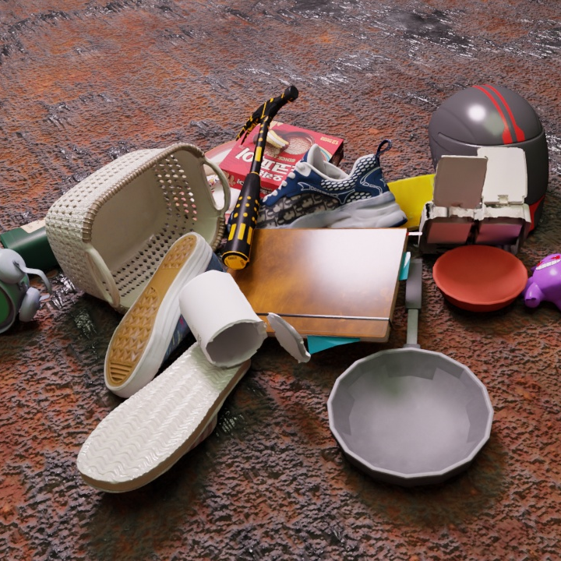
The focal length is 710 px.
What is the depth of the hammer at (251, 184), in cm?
100.6
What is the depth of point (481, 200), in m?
0.918
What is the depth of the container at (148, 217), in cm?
99.3
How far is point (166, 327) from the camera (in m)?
0.876
